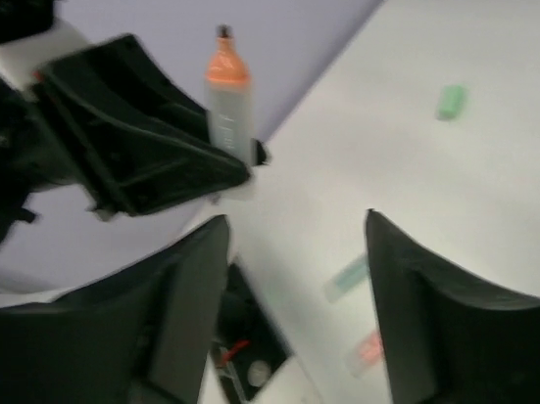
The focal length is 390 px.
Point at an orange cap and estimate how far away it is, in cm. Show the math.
Location: (226, 70)
Endpoints: (227, 85), (232, 37)
Apparent span = √((232 - 227)² + (85 - 37)²) = 48 px
Actual span ≈ 2.5 cm
Distance = focal length × actual span / apparent span = 390 × 2.5 / 48 = 20.3 cm
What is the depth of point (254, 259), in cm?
57.2
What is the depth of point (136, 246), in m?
0.717
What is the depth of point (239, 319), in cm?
47.9
